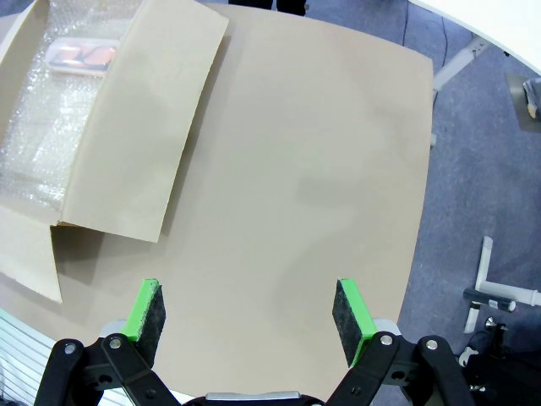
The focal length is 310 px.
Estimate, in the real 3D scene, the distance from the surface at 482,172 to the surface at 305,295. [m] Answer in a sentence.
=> It comes to 1.448 m.
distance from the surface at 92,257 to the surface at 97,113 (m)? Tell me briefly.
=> approx 0.207 m
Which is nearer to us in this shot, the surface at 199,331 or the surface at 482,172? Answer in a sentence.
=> The surface at 199,331 is in front.
